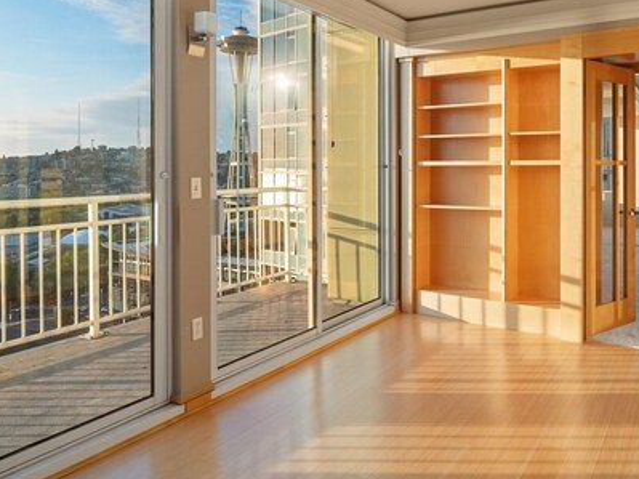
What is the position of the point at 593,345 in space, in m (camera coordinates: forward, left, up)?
(5.01, -1.91, -0.74)

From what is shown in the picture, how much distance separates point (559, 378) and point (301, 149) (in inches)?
91.3

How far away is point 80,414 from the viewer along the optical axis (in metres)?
3.35

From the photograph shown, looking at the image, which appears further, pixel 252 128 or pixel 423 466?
pixel 252 128

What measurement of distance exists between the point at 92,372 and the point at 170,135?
1.19 metres

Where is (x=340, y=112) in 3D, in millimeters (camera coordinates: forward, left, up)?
(5687, -164, 966)

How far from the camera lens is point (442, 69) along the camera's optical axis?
6022 mm

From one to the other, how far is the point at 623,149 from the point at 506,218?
1.02 metres

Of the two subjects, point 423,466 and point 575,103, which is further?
point 575,103

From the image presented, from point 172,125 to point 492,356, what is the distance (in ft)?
8.29

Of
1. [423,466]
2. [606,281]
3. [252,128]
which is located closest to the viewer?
[423,466]

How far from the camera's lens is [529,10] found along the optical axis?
531cm

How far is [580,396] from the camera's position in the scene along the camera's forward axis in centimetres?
389

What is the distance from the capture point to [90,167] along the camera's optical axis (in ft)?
11.0

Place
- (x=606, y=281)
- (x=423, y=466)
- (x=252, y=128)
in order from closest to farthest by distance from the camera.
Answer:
1. (x=423, y=466)
2. (x=252, y=128)
3. (x=606, y=281)

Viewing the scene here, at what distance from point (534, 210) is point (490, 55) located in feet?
4.15

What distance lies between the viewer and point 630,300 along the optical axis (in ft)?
18.3

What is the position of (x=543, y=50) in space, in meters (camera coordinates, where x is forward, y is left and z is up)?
(5.37, -1.65, 1.39)

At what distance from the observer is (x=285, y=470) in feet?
9.95

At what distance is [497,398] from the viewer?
154 inches

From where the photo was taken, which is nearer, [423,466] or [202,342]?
[423,466]

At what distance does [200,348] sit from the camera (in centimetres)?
391

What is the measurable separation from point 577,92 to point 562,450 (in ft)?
9.42
